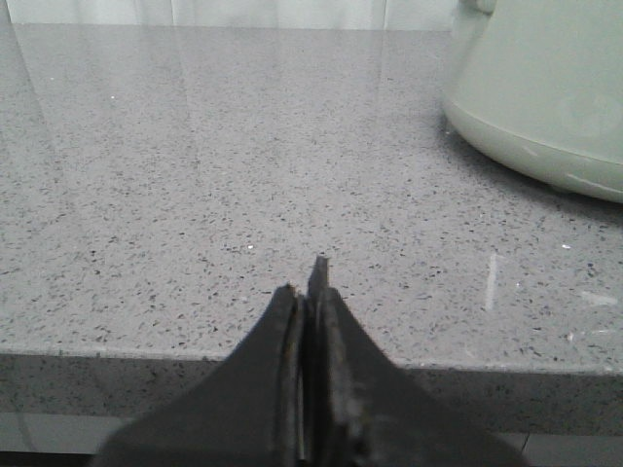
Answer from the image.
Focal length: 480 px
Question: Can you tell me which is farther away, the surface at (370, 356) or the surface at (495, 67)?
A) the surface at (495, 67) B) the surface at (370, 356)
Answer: A)

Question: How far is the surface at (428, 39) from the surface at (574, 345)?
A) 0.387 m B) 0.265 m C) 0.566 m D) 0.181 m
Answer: C)

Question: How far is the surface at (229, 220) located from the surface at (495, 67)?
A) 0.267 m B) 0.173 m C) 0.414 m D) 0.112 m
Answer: B)

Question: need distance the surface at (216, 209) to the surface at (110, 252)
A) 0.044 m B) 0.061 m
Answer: B)

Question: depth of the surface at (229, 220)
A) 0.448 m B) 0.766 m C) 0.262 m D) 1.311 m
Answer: C)

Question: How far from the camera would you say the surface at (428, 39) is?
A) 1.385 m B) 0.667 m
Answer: B)

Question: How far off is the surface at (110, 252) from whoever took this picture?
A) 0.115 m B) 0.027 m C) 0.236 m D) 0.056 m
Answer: C)

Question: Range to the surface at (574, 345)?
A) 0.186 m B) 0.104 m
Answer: A)

